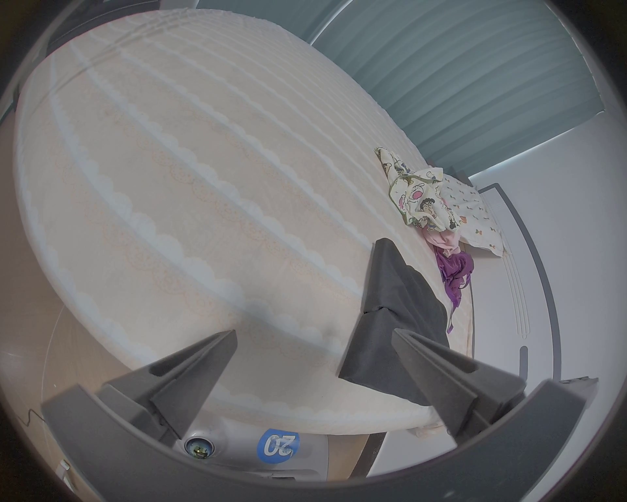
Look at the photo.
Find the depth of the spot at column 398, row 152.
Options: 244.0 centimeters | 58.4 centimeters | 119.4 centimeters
58.4 centimeters
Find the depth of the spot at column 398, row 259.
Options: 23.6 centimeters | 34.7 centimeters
23.6 centimeters
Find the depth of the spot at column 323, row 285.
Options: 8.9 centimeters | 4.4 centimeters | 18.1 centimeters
18.1 centimeters
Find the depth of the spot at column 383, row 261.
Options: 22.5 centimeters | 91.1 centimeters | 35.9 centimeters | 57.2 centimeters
22.5 centimeters
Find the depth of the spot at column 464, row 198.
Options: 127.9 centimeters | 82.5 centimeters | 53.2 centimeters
82.5 centimeters
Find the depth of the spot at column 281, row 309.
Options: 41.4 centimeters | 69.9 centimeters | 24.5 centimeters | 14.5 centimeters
14.5 centimeters
